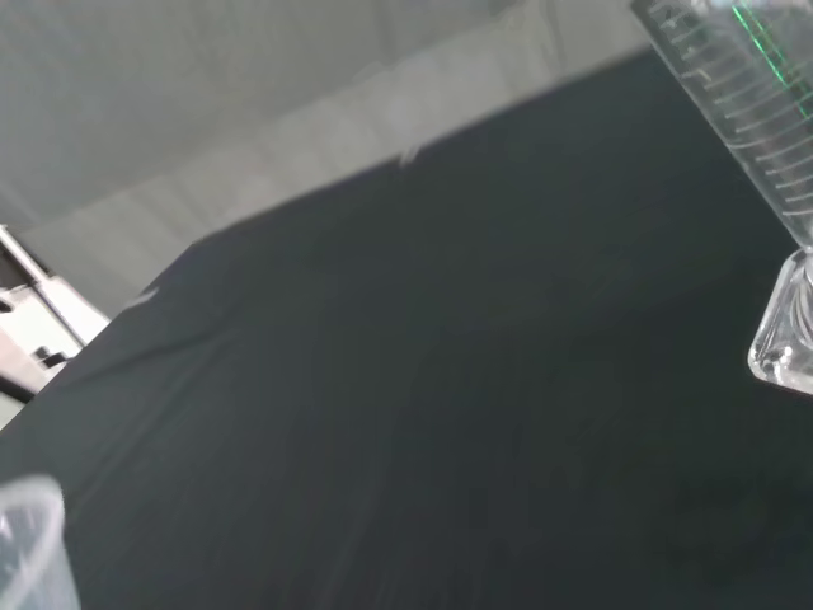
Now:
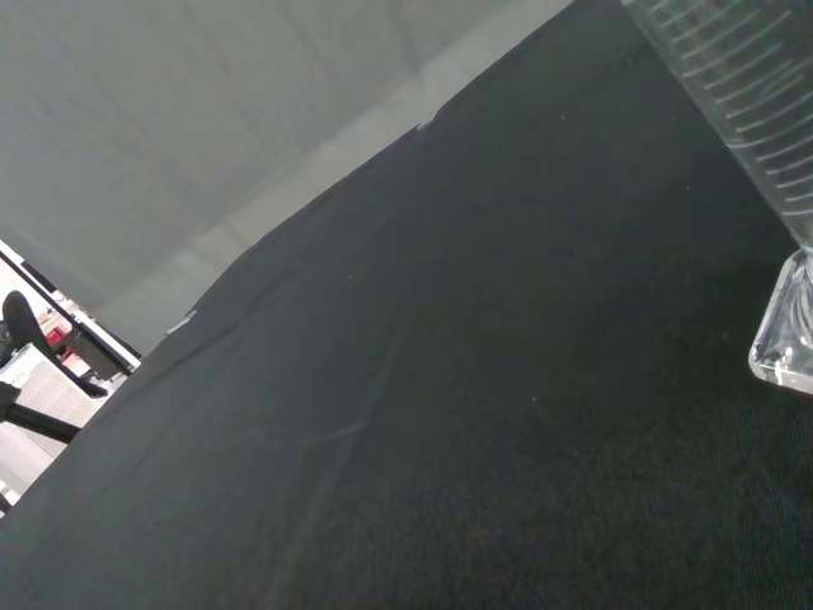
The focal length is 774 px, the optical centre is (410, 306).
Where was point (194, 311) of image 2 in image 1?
[154, 290]
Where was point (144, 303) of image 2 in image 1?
[72, 234]
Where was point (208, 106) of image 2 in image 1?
[176, 54]
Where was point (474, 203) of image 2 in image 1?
[461, 293]
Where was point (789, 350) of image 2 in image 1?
moved
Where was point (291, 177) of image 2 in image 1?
[248, 140]
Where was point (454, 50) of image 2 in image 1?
[431, 53]
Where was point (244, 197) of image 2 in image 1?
[196, 150]
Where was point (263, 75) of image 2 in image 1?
[238, 36]
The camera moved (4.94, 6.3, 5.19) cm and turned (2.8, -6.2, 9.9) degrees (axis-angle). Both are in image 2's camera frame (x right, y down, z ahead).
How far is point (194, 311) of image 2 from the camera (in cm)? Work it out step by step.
Match in image 1: (154, 290)
Lens distortion: small
With the camera's turn undone = (154, 290) rotated by (-2.8, 6.2, -9.9) degrees = (248, 364)
Shift in x = 248 - 194 = 54 px
Pixels from centre = 248 - 410 = -162 px
Depth = (focal length · move right - pixels from centre · move ahead) / shift = (774 · 4.94 - (-162) · 5.19) / 54 = (3823.56 - (-840.78)) / 54 = 4664.34 / 54 = 86.4 cm
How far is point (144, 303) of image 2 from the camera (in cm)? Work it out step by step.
Match in image 1: (72, 234)
Lens distortion: small
With the camera's turn undone = (72, 234) rotated by (-2.8, 6.2, -9.9) degrees = (164, 324)
Shift in y = 324 - 303 = 21 px
Pixels from centre = 324 - 306 = 18 px
Depth = (focal length · move down - pixels from centre · move ahead) / shift = (774 · 6.3 - 18 · 5.19) / 21 = (4876.2 - 93.42) / 21 = 4782.78 / 21 = 227.8 cm
